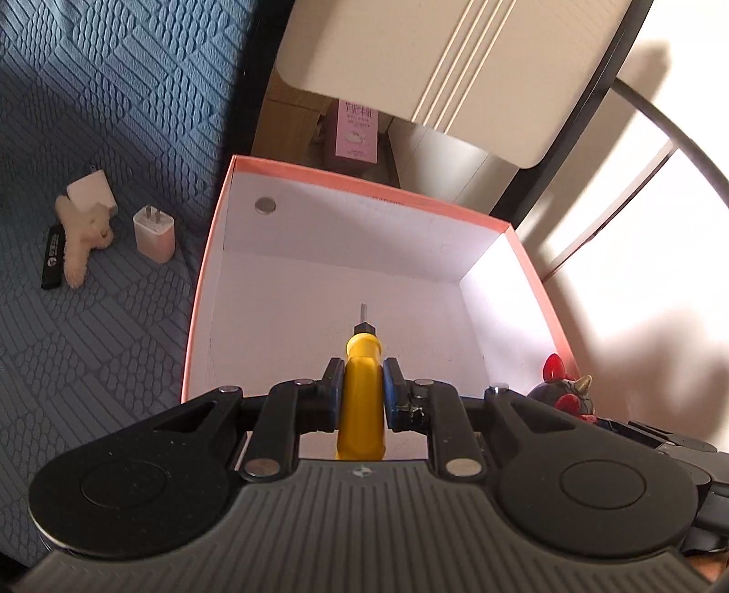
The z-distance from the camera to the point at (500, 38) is 8.9 in.
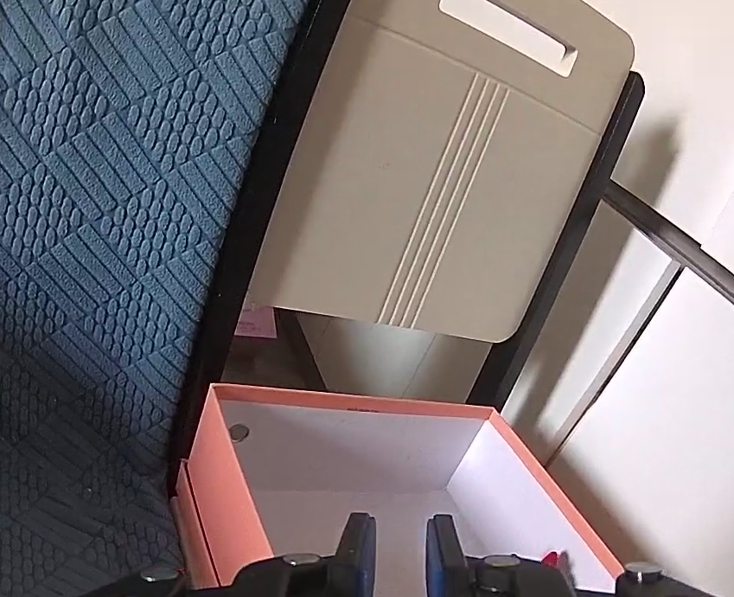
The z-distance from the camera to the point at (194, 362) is 20.1 in.
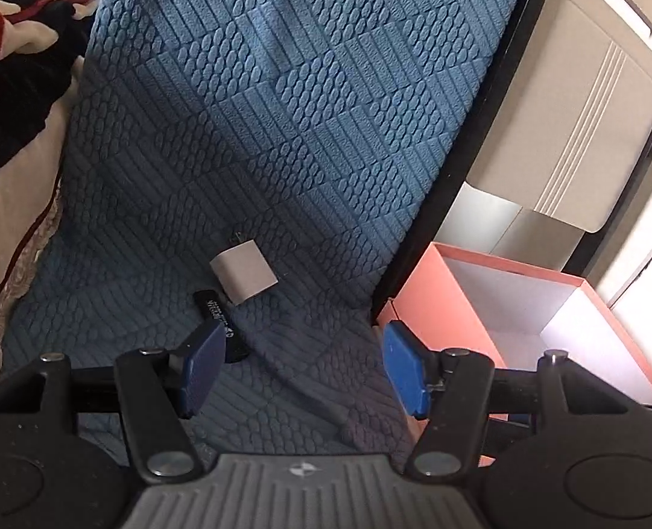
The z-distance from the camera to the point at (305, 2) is 13.0 in.
